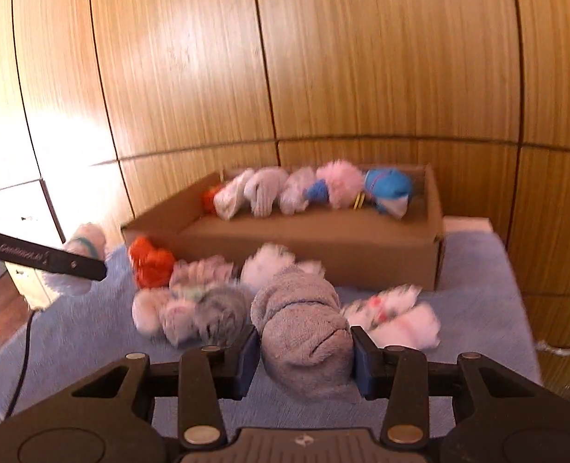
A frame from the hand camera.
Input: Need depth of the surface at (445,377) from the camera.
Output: I'd say 3.1 in.
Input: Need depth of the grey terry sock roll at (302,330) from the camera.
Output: I'd say 4.4 in.
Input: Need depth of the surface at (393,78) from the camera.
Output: I'd say 14.8 in.
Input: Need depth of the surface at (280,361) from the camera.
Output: I'd say 4.3 in.
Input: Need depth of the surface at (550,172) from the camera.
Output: I'd say 13.7 in.
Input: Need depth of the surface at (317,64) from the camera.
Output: I'd say 15.7 in.
